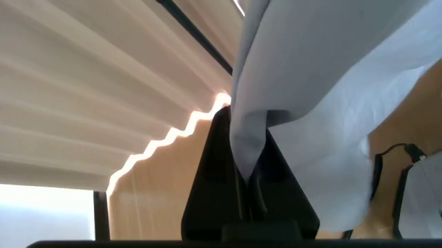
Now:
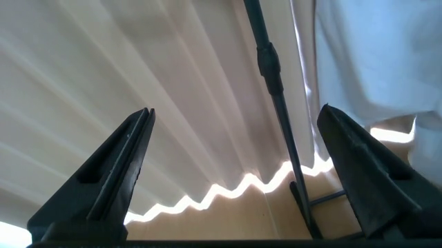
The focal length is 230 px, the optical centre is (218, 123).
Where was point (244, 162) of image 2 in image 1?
[210, 85]
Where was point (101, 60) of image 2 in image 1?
[27, 18]
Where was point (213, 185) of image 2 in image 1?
[192, 113]
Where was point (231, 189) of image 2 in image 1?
[207, 112]
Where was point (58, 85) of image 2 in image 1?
out of view
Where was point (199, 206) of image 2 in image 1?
[184, 133]
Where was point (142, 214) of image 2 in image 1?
[142, 152]
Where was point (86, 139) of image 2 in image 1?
[57, 98]
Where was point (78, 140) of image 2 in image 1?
[50, 101]
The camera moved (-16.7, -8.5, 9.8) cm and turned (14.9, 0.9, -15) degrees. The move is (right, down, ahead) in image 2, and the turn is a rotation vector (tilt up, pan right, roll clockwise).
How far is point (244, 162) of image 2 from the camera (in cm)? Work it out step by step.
Match in image 1: (210, 85)
Lens distortion: small
Corrected for the turn = (210, 85) rotated by (-14.9, -0.9, 15) degrees = (209, 143)
Shift in x = 209 − 244 = -35 px
Pixels from centre = 209 − 218 = -9 px
Depth = (focal length × move right − pixels from centre × move ahead) / shift = (230 × (-16.7) − (-9) × 9.8) / (-35) = (-3841 − (-88.2)) / (-35) = -3752.8 / (-35) = 107.2 cm
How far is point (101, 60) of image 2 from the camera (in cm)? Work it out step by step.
Match in image 1: (27, 18)
Lens distortion: small
Corrected for the turn = (27, 18) rotated by (-14.9, -0.9, 15) degrees = (64, 42)
Shift in x = 64 − 101 = -37 px
Pixels from centre = 64 − 218 = -154 px
Depth = (focal length × move right − pixels from centre × move ahead) / shift = (230 × (-16.7) − (-154) × 9.8) / (-37) = (-3841 − (-1509.2)) / (-37) = -2331.8 / (-37) = 63.0 cm
